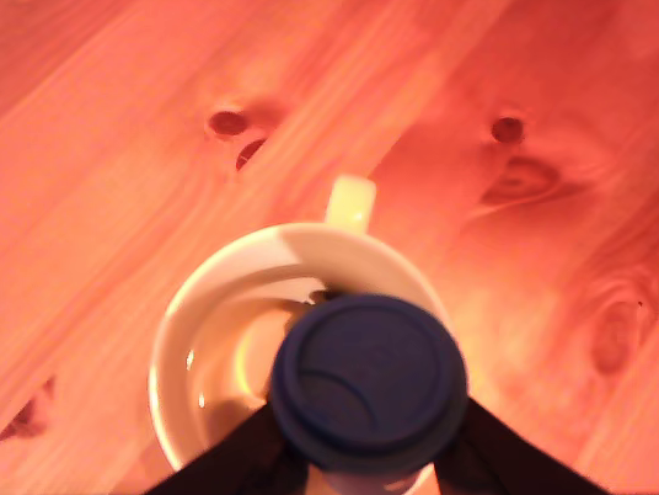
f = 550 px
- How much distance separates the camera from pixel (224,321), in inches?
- about 7.5 inches
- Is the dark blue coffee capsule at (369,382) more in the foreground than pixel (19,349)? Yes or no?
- yes
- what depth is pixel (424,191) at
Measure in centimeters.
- about 25.1 centimeters
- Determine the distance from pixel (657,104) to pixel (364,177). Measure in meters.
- about 0.152 meters
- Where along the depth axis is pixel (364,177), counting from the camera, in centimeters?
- about 25.2 centimeters
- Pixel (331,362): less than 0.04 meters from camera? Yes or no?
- no
